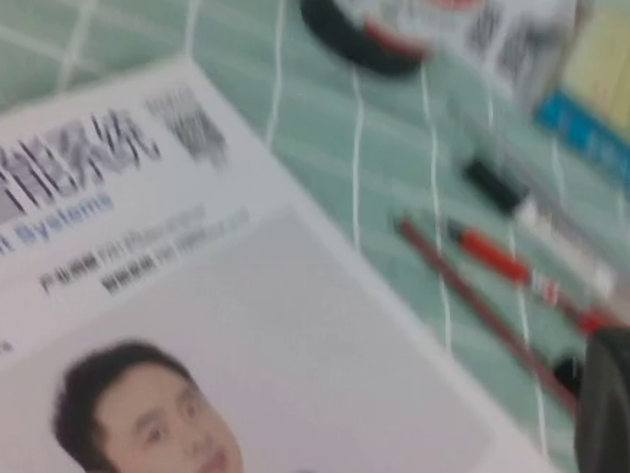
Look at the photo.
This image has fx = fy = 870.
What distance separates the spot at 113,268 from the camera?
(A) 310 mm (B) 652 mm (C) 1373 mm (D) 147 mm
(A) 310 mm
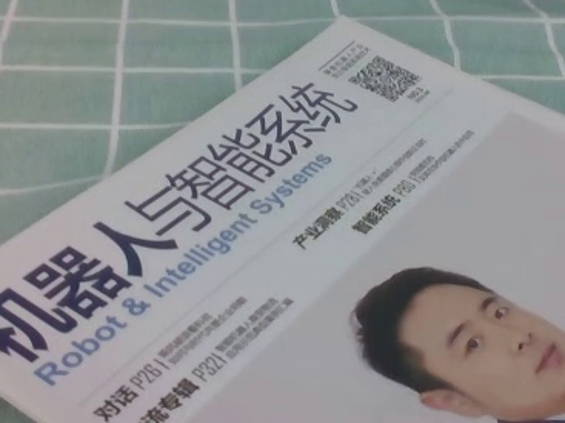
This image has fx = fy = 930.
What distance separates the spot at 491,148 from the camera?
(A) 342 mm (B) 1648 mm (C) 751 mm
(A) 342 mm
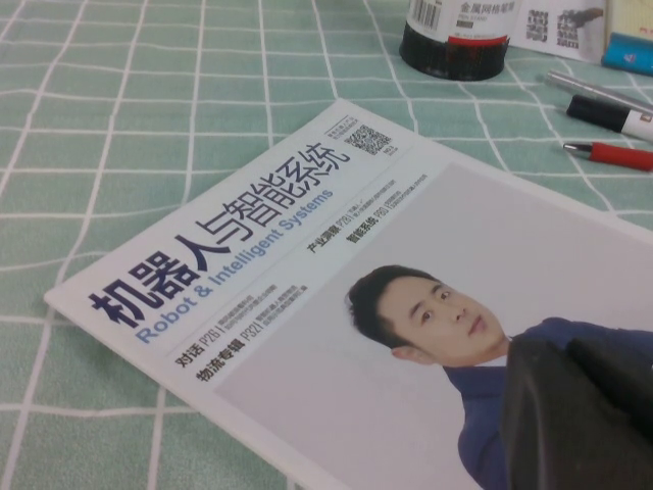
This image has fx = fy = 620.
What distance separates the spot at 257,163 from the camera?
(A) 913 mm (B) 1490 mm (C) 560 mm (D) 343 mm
(D) 343 mm
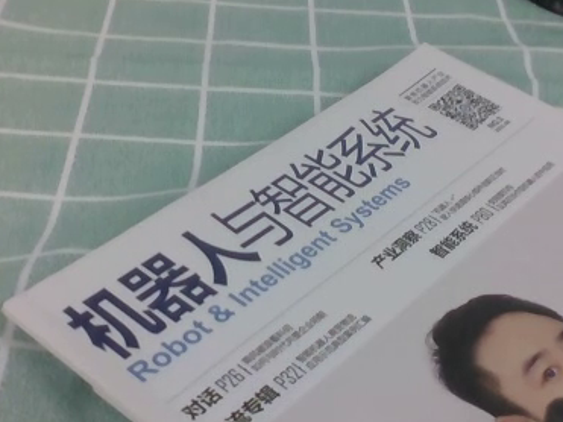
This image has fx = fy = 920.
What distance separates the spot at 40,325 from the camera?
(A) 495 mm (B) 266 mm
(B) 266 mm
